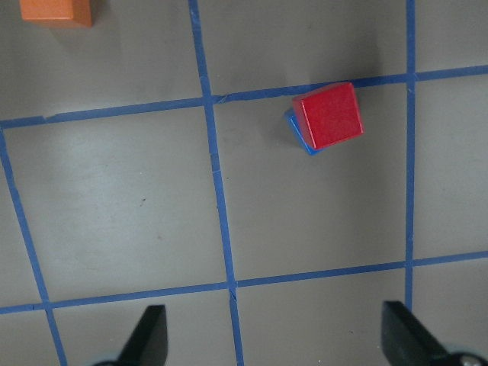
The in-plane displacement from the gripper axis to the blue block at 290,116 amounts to 36 mm right and 104 mm up.
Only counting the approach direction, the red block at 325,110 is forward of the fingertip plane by 176 mm.
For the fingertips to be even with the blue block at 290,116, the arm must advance 234 mm.
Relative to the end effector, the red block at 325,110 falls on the right.
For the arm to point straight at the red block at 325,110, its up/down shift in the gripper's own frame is 105 mm up.
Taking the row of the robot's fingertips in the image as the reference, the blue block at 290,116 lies above it.
